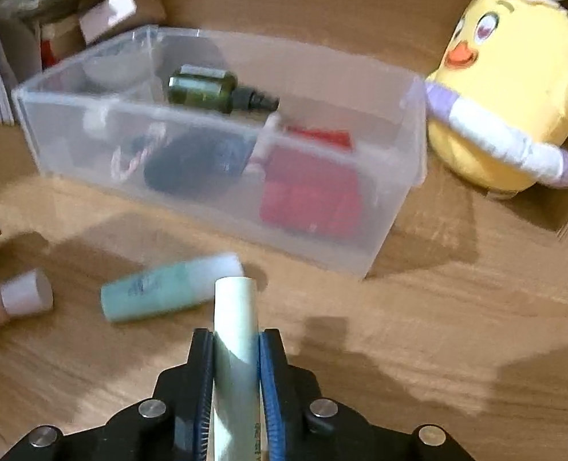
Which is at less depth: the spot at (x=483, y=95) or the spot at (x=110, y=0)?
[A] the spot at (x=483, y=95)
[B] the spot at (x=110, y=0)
A
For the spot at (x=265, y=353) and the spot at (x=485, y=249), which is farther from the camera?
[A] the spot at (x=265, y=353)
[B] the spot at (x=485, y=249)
B
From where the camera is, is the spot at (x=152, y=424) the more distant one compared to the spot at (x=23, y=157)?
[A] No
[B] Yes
A
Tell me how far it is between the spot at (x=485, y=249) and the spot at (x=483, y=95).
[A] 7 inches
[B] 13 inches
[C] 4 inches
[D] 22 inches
C
